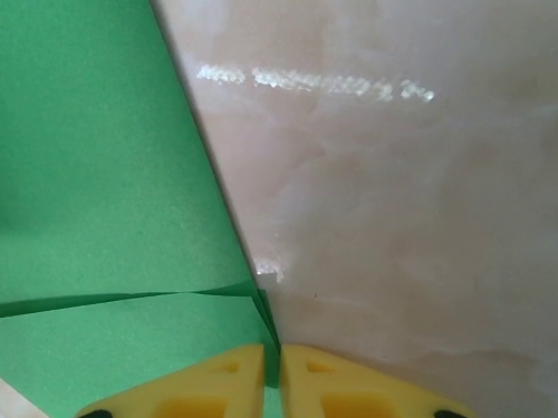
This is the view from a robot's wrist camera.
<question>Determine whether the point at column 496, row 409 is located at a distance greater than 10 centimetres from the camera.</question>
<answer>No</answer>
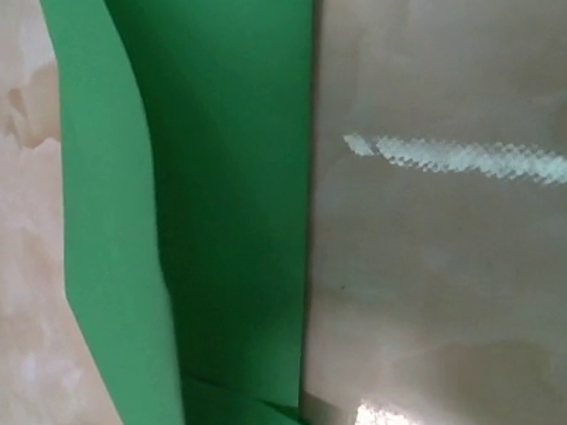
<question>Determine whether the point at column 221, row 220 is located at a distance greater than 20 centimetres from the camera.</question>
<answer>No</answer>
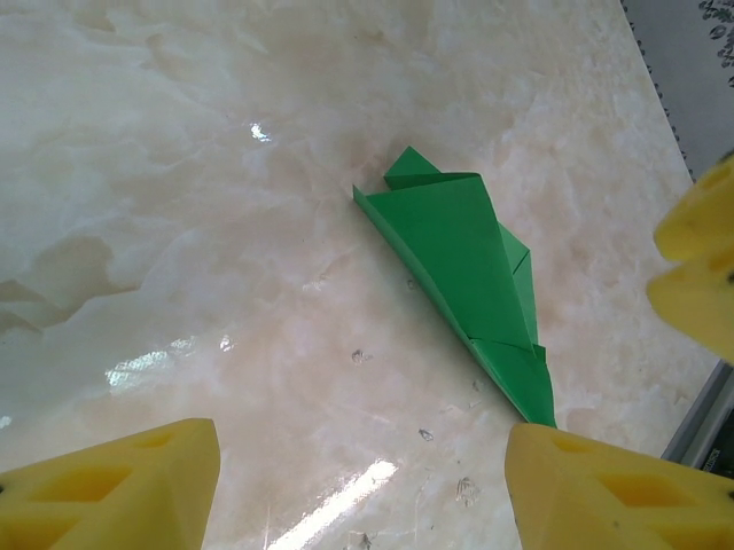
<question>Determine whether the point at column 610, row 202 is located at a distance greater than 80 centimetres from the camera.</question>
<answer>No</answer>
